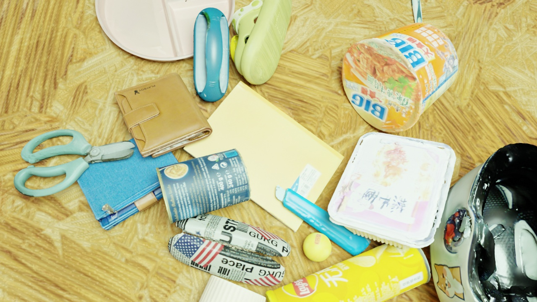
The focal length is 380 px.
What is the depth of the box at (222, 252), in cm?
52.6
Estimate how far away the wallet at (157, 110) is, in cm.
57.1
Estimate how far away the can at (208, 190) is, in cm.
51.2
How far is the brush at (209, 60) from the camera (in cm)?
58.7
